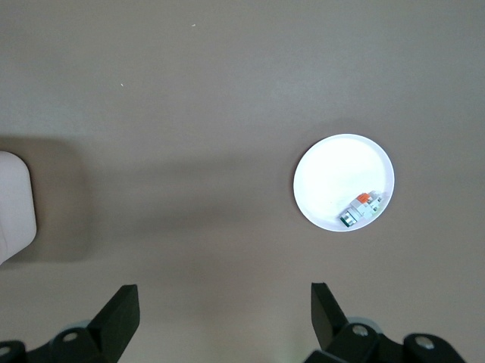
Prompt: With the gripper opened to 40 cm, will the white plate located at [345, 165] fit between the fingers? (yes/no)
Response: Yes

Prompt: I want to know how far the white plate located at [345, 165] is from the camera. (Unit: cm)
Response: 54.5

